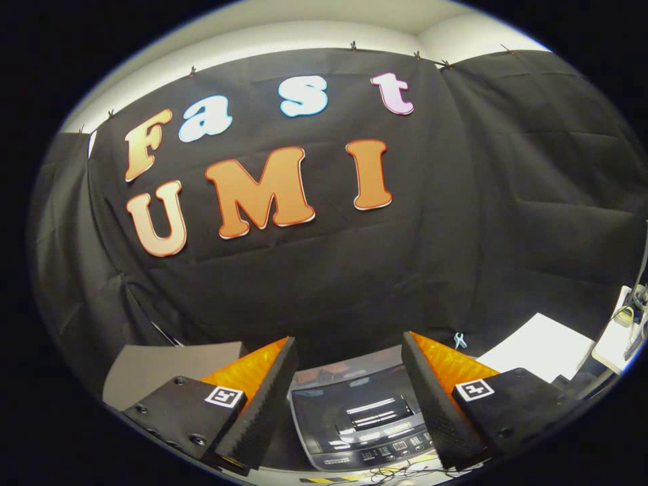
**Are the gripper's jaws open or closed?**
The gripper's jaws are open, with a wide gap between them.

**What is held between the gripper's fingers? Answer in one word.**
Nothing

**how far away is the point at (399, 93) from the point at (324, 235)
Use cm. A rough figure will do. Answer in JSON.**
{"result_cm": 83}

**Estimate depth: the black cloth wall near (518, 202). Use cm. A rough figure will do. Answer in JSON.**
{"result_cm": 66}

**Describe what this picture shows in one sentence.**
A fisheye view from a gripper with two black and orange fingers shows a dark machine with a row of buttons in front of a black cloth backdrop, on which colourful letters spell "Fast UMI".

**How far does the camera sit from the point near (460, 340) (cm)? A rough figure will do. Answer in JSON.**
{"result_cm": 100}

